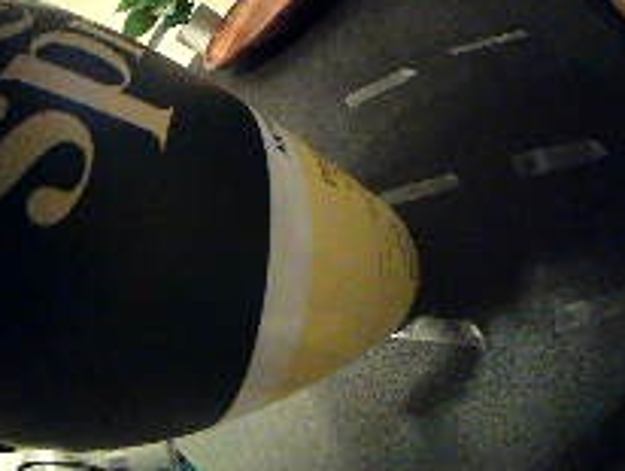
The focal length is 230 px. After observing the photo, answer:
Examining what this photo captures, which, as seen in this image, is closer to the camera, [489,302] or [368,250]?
[368,250]

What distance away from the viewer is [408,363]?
0.304ft

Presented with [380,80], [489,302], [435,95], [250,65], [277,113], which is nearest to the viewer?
[489,302]

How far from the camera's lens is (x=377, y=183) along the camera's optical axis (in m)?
0.116

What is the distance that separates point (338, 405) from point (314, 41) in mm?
288

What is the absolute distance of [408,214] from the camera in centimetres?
10.4

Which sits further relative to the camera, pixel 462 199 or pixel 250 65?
pixel 250 65

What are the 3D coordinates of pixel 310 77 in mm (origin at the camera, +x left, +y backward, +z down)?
(0, -166, -132)

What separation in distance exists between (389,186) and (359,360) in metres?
0.088

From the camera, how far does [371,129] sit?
0.123 metres

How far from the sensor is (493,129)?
0.271 feet

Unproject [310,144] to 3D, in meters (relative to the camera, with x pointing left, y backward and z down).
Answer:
(0.001, -0.151, -0.063)

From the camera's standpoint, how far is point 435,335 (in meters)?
0.088

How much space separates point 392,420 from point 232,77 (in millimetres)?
395

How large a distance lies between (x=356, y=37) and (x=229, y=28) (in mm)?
251

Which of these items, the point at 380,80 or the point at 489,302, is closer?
the point at 489,302

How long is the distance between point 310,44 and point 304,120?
3.93 inches

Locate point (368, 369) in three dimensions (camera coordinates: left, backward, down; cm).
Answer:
(-2.8, -10.3, 6.6)

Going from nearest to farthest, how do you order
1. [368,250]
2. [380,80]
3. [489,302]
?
1. [368,250]
2. [489,302]
3. [380,80]

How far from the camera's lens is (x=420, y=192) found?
102 mm

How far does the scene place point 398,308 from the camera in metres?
0.076

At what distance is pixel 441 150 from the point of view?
0.098m

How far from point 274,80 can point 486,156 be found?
204 millimetres
